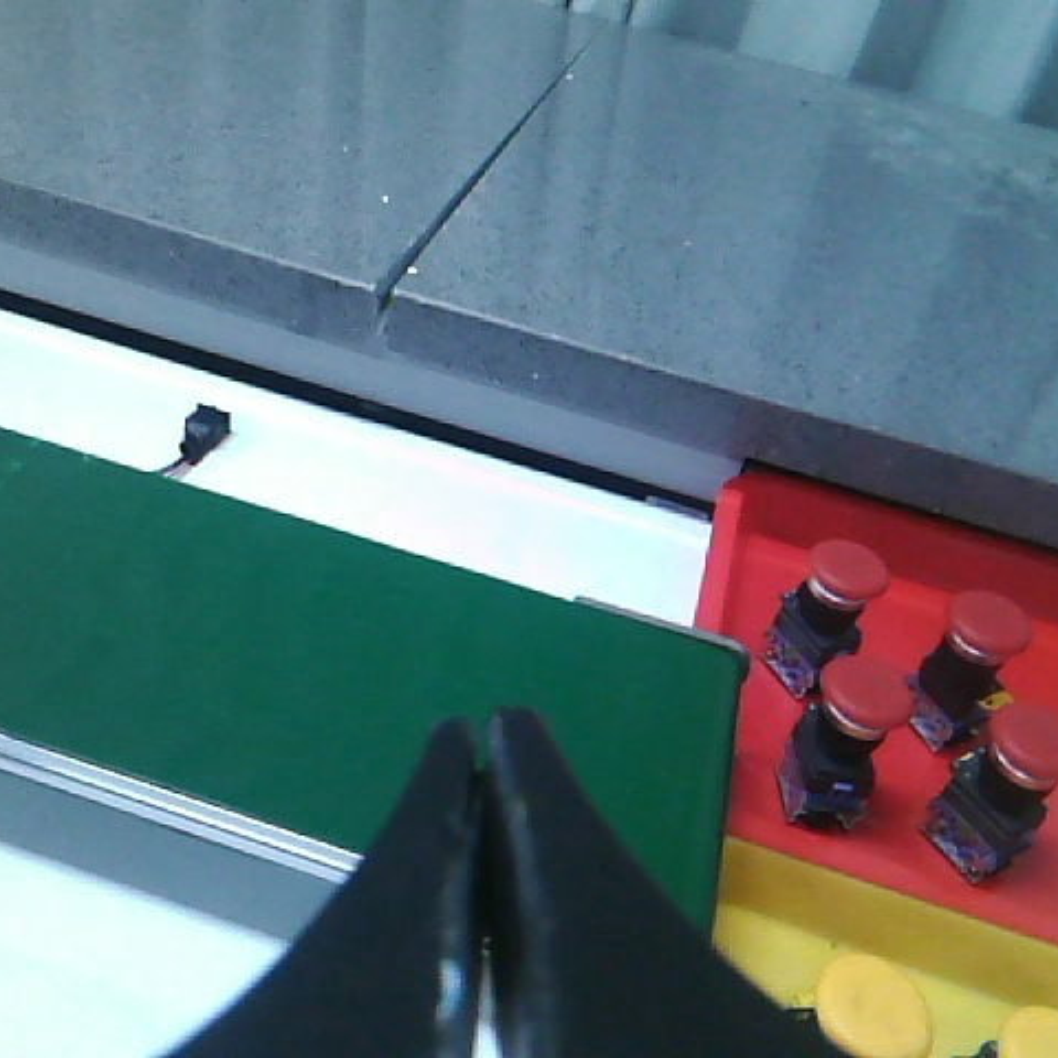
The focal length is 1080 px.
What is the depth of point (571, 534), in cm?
61.5
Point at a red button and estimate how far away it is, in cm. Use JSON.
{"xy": [992, 627], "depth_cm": 48.4}
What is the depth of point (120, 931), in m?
0.404
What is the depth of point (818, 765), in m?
0.458
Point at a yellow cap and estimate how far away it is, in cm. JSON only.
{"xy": [869, 1003], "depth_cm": 34.5}
